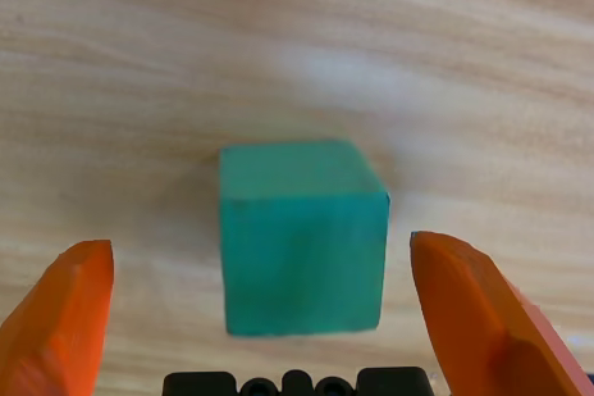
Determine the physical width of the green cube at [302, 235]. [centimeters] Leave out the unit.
4.0
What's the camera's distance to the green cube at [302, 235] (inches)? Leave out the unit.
4.7
